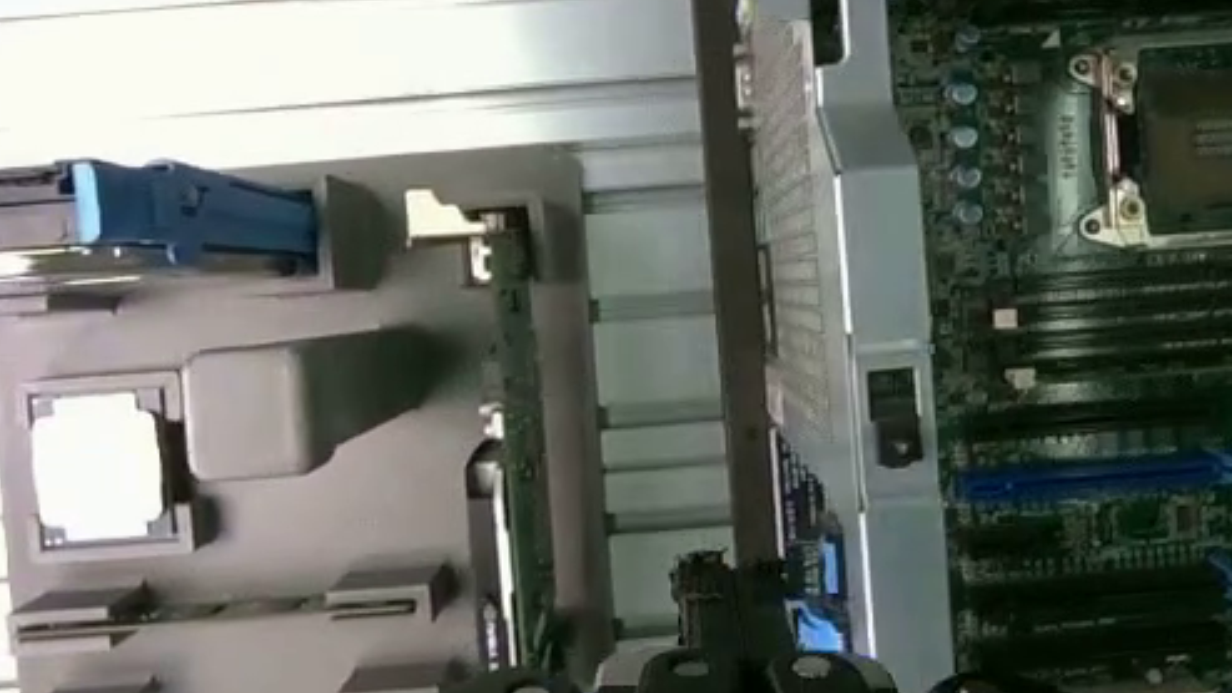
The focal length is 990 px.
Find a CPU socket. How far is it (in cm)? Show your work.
Location: (1218, 133)
Opposite edges: (1202, 30), (1215, 244)
Span in pixels = sqrt((1215 - 1202)**2 + (244 - 30)**2) = 214 px
True span ~ 7.6 cm
Distance = focal length * true span / span in pixels = 990 * 7.6 / 214 = 35.2 cm
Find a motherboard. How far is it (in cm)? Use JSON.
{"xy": [1185, 95], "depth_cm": 34.2}
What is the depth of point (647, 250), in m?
0.361
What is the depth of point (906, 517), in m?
0.196
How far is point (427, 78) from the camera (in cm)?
35.9
